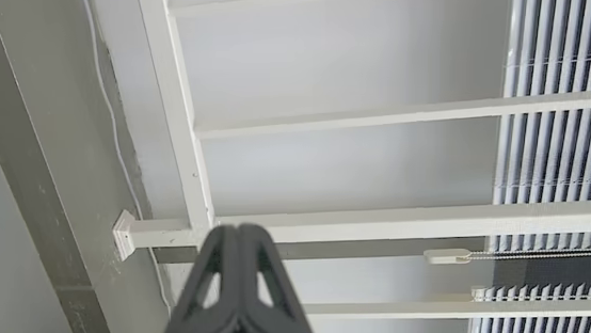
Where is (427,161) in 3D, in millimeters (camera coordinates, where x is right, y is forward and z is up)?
(264, 1120, 8)

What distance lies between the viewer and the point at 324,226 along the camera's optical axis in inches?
36.24

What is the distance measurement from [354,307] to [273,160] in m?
0.347

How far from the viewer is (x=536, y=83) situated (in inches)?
32.48

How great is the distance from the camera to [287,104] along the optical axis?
1.069m

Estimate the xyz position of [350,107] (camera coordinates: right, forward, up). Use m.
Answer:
(0.105, 1.070, 0.115)

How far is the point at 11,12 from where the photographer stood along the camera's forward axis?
0.664 m

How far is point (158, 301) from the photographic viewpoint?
3.729 ft

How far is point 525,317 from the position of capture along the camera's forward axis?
1003mm

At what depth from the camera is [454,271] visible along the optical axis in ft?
3.696

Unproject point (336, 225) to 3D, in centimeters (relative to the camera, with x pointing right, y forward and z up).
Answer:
(7.0, 91.7, -10.3)

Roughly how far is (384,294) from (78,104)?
2.582 feet

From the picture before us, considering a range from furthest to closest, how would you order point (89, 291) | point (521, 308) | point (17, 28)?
1. point (521, 308)
2. point (89, 291)
3. point (17, 28)

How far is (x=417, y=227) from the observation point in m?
0.914

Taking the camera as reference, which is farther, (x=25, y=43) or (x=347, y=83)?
(x=347, y=83)

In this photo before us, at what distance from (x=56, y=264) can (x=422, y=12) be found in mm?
765

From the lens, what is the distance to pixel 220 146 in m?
1.109

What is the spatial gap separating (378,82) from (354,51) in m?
0.077

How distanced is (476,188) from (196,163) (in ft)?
1.971

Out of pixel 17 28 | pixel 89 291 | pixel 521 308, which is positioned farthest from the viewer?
pixel 521 308

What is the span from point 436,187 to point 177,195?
555 mm

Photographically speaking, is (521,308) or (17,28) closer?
(17,28)

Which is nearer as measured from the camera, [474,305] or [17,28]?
[17,28]
